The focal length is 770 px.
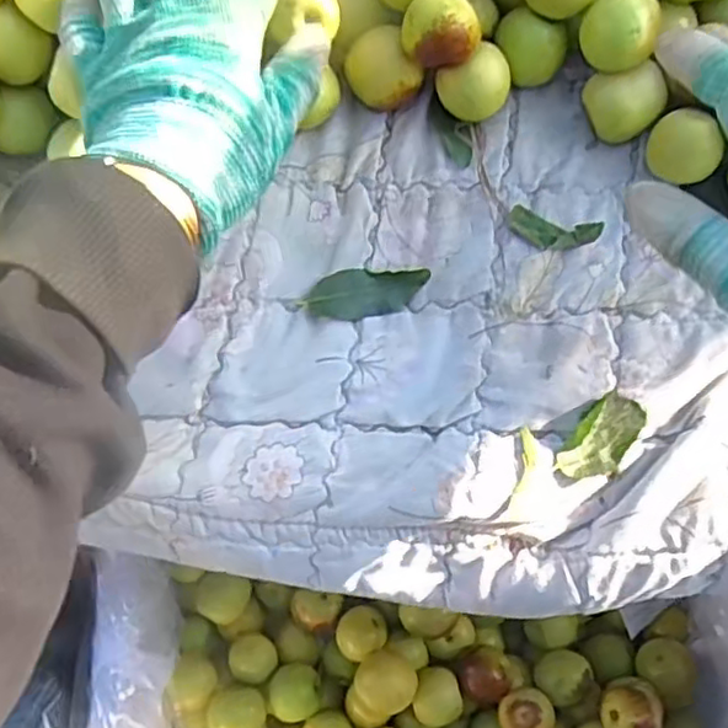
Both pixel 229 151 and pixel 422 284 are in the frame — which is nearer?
pixel 229 151

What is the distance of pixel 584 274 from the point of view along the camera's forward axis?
37.9 cm

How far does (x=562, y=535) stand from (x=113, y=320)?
0.753ft

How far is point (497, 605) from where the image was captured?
14.29 inches

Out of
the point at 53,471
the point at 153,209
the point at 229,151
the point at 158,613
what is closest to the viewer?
the point at 53,471

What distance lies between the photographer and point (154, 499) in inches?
13.46

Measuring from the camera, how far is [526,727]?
1.623 feet

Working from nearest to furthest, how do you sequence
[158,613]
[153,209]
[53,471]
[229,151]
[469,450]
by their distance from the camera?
[53,471] → [153,209] → [229,151] → [469,450] → [158,613]

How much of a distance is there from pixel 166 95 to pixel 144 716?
1.218 ft

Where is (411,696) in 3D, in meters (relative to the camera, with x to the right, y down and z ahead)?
(0.031, 0.217, 0.505)

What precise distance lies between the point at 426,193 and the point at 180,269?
16.6 cm

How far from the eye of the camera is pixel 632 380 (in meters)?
0.368

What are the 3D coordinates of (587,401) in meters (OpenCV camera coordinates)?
(0.104, 0.018, 0.362)

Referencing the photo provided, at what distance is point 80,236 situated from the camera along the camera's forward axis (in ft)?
0.766

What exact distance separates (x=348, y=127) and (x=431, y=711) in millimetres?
374

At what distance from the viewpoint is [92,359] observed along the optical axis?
0.231 meters

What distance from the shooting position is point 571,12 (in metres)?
0.362

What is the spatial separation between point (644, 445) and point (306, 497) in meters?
0.160

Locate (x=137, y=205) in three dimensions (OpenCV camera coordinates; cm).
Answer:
(-7.2, -5.0, 24.5)

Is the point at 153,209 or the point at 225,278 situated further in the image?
the point at 225,278

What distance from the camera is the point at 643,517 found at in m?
0.342

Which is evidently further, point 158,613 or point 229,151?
point 158,613

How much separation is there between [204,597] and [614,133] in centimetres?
38.6
